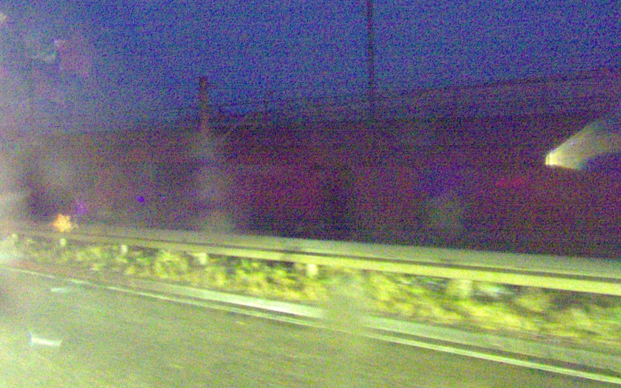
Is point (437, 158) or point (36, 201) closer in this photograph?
point (437, 158)

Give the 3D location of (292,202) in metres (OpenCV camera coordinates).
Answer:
(-1.03, 0.45, 31.53)

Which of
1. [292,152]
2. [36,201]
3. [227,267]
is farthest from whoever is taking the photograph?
[36,201]

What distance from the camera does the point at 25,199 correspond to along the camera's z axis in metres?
51.8

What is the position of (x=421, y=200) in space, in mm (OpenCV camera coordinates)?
(4934, 279, 26829)

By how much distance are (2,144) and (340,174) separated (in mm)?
22035

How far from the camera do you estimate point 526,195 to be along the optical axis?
24.0 meters

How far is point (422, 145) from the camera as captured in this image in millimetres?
18115

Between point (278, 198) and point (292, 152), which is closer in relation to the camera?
point (292, 152)

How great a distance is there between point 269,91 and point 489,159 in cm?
719

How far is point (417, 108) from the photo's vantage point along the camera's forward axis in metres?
26.7

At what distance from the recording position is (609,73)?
72.3ft

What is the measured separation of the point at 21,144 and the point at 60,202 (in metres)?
16.7

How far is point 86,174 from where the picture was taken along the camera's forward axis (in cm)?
4484

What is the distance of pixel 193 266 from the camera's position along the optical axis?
8.55 meters

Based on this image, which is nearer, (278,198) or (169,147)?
(169,147)

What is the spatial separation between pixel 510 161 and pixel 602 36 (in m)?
6.99

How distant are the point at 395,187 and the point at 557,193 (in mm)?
6937

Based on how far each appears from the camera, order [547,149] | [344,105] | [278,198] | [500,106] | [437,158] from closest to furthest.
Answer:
[547,149], [437,158], [500,106], [344,105], [278,198]

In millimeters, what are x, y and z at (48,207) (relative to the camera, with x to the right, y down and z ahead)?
(-23122, 1127, 49024)

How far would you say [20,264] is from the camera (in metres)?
10.0

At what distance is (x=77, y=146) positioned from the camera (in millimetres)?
28916

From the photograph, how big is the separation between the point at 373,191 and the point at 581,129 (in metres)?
13.5
